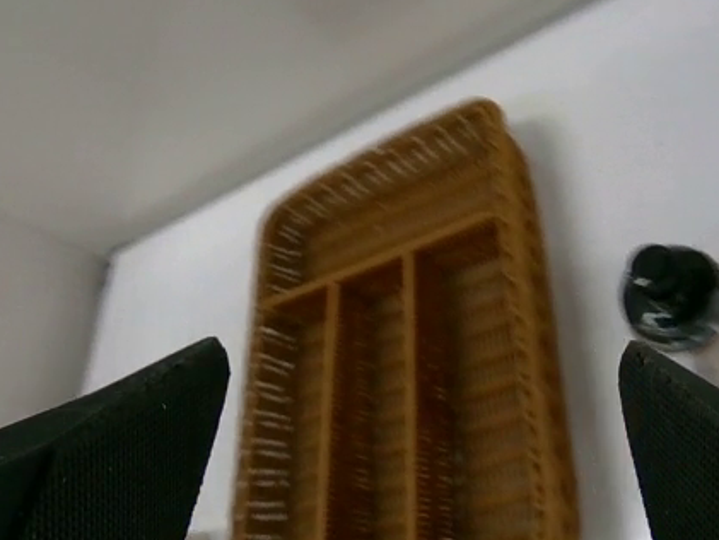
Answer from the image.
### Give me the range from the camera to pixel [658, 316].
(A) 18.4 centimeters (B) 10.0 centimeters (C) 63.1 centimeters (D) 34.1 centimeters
(D) 34.1 centimeters

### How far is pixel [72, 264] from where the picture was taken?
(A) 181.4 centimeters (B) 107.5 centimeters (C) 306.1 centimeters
(B) 107.5 centimeters

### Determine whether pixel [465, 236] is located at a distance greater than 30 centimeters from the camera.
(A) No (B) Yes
(B) Yes

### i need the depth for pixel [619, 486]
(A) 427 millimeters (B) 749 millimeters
(A) 427 millimeters

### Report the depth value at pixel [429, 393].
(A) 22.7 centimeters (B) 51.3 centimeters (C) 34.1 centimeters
(B) 51.3 centimeters

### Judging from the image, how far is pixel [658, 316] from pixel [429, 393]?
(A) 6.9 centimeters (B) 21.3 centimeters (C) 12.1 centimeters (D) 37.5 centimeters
(B) 21.3 centimeters

